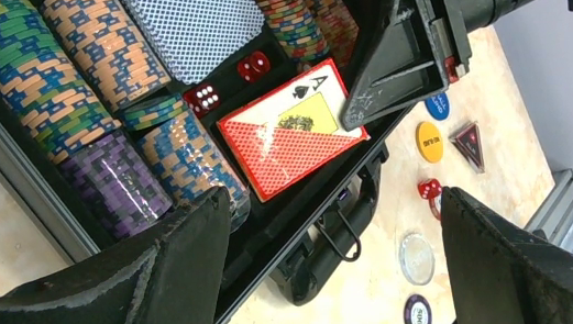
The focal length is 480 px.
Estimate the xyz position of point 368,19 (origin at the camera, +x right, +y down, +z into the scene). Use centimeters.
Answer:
(6.1, -10.5, 34.0)

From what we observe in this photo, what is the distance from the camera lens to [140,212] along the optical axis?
0.257 m

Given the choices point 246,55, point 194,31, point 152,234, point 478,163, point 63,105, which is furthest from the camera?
point 478,163

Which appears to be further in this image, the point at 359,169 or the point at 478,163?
the point at 478,163

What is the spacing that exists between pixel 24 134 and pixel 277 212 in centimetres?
15.5

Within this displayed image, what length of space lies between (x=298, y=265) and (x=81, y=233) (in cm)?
14.2

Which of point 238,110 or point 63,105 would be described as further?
point 238,110

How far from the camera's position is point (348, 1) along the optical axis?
42.6 centimetres

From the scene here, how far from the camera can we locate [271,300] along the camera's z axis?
35.0cm

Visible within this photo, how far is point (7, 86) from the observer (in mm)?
238

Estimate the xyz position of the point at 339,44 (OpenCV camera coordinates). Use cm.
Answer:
(4.6, -10.2, 40.5)

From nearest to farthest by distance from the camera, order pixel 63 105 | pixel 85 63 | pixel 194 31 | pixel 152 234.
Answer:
pixel 152 234 → pixel 63 105 → pixel 85 63 → pixel 194 31

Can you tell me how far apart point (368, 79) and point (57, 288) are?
0.280 meters

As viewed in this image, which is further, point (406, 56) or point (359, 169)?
point (359, 169)

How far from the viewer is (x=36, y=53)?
0.241 metres

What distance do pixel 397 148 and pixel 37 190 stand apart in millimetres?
345

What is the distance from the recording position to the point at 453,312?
0.485 metres

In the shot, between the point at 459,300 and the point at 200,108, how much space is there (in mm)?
232

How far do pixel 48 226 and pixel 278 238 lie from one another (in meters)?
0.130

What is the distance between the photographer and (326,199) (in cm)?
33.6

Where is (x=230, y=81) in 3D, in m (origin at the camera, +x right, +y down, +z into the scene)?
(-0.041, -0.060, 0.357)

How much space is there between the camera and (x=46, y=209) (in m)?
0.236

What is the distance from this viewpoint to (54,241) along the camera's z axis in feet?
0.867
